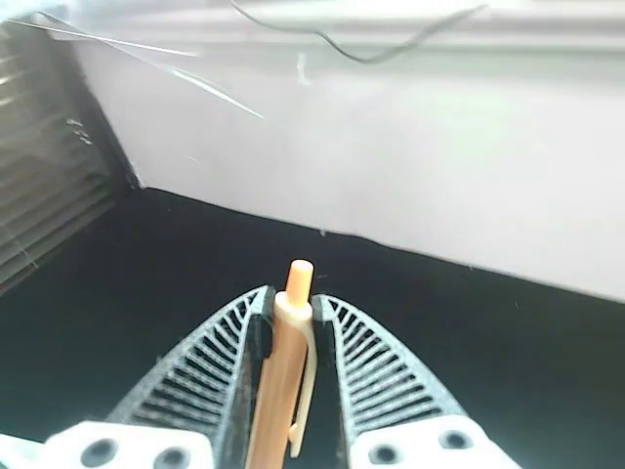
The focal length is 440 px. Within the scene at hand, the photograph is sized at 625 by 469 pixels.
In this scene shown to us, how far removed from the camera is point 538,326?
42.0 cm

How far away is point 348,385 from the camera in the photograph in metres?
0.093

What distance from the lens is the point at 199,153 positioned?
0.619m

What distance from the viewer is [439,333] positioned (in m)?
0.438

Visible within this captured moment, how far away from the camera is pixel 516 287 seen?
462mm

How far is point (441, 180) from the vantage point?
0.440 meters

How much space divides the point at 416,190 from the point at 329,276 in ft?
0.487

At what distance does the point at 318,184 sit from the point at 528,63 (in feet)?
0.925

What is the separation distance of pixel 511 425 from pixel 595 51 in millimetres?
283

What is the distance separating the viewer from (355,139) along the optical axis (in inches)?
18.30

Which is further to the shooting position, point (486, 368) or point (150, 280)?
point (150, 280)

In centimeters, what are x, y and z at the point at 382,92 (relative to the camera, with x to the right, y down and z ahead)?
(6.6, -12.3, 40.0)

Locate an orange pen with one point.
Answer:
(278, 392)

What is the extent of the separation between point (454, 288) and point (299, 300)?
392mm

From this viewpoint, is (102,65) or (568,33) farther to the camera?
(102,65)

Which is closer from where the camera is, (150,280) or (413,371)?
(413,371)

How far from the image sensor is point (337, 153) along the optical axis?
1.629 feet

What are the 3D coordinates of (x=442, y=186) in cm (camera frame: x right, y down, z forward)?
(13.3, -4.3, 44.4)
